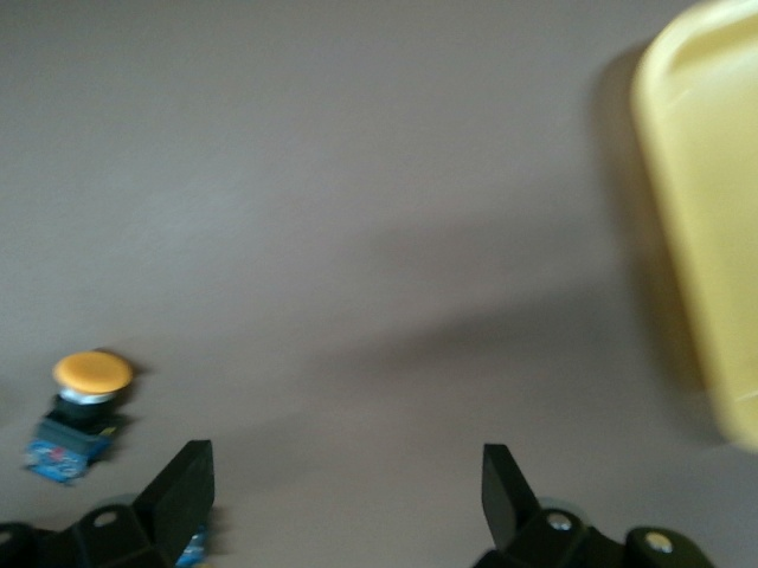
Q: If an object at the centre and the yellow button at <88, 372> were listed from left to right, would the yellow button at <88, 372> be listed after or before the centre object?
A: before
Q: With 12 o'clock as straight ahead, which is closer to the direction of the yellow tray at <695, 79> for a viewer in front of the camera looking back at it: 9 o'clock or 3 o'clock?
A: 9 o'clock
